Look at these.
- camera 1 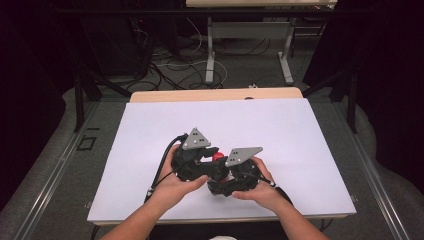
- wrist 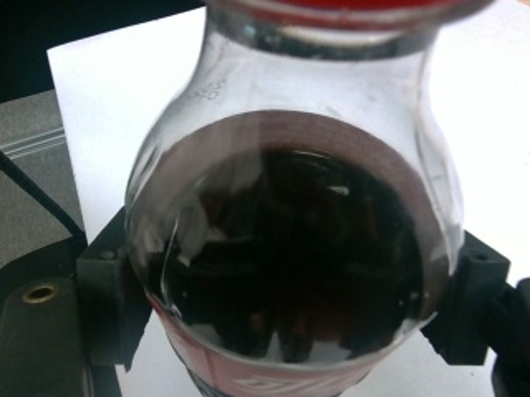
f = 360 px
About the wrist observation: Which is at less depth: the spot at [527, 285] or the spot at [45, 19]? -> spot at [527, 285]
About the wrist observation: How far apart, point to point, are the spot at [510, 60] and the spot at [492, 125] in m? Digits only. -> 0.098
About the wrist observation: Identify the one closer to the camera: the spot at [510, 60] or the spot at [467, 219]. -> spot at [467, 219]
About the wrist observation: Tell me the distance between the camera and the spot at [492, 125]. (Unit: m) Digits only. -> 0.298
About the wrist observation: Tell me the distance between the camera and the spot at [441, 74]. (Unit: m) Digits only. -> 0.338
